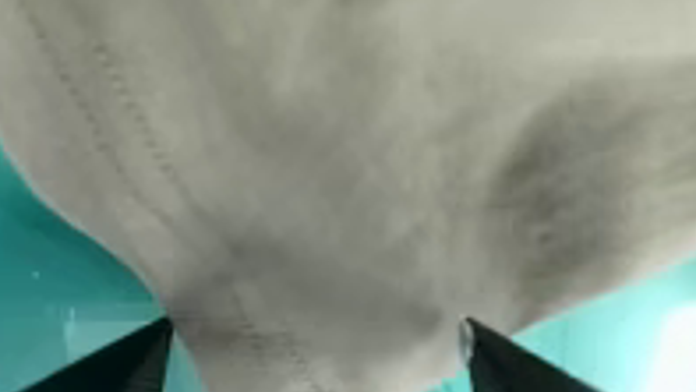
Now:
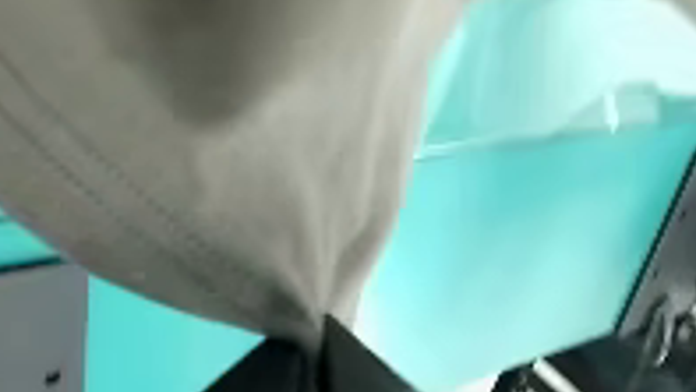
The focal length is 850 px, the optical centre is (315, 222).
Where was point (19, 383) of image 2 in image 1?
out of view
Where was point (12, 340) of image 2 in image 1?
out of view
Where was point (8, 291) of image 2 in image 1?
out of view
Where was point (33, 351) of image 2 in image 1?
out of view
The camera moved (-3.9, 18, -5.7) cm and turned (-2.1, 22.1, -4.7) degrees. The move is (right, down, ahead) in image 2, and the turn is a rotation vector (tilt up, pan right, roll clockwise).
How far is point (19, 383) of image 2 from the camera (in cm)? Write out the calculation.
Match in image 1: out of view, so can't triangulate
Estimated depth ≈ 31.0 cm
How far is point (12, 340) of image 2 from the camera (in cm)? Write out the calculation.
Match in image 1: out of view, so can't triangulate
Estimated depth ≈ 29.9 cm
